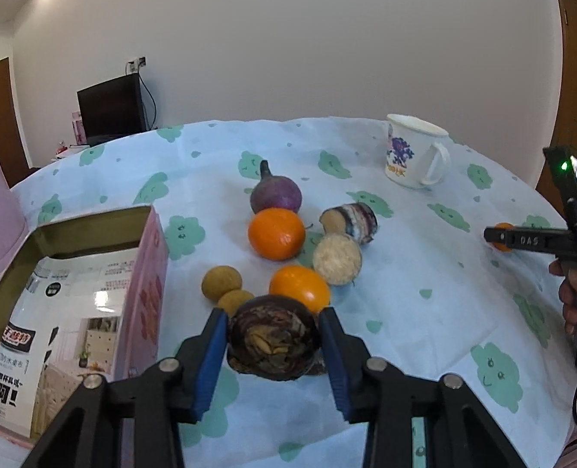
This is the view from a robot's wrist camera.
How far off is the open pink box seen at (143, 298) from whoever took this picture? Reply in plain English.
Close to 0.140 m.
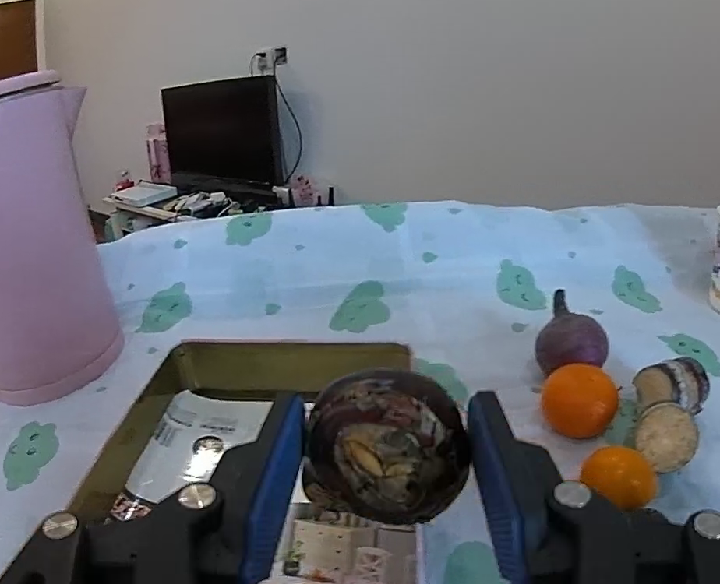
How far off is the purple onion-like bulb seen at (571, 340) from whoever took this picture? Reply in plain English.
Close to 0.276 m.
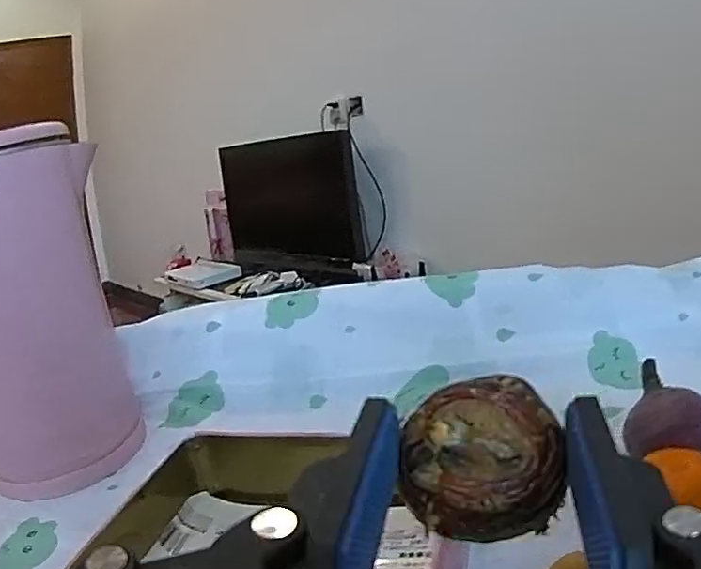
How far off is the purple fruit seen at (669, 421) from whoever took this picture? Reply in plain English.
Close to 0.243 m.
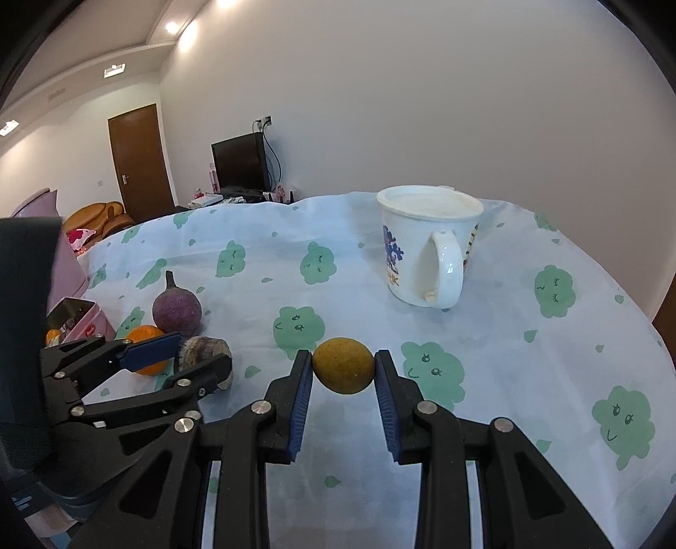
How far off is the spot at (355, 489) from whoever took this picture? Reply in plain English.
Close to 0.113 m.
